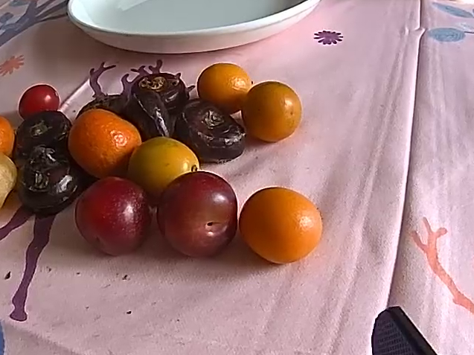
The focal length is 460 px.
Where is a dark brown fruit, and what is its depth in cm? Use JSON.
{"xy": [206, 129], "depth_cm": 27.0}
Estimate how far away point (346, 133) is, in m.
0.282
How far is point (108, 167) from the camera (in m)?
0.256
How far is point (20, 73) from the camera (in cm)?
39.6
